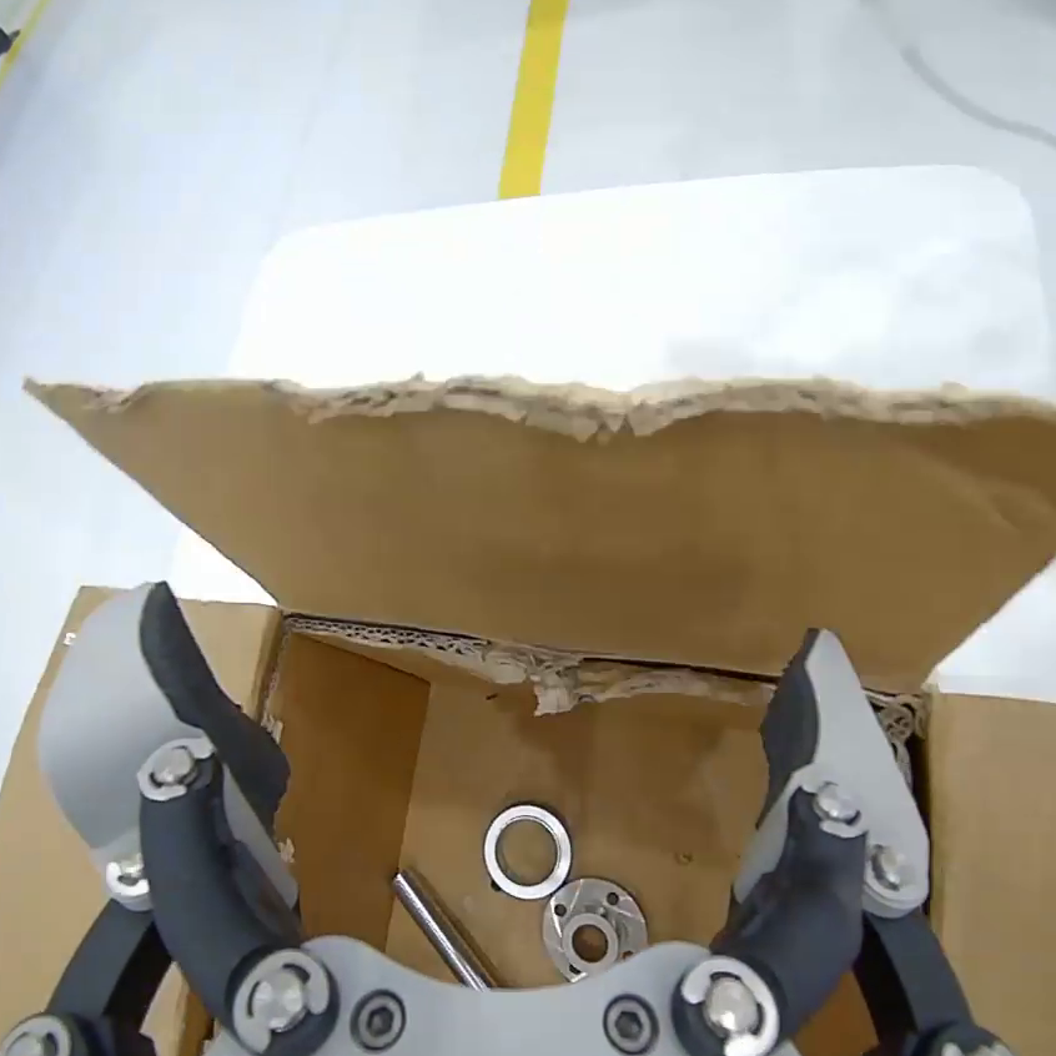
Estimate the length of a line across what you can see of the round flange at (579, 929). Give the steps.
Physical size ≈ 5.6 cm
Opposite edges: (545, 947), (634, 901)
Apparent size = sqrt((634 - 545)^2 + (947 - 901)^2) = 100 px
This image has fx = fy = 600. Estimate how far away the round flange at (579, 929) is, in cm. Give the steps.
Depth = focal length * physical size / apparent size = 600 * 5.6 / 100 = 33.6 cm
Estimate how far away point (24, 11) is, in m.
2.333
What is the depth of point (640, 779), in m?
0.338
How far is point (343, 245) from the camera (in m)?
0.525
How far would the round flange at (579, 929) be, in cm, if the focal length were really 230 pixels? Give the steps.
Depth = focal length * physical size / apparent size = 230 * 5.6 / 100 = 12.9 cm
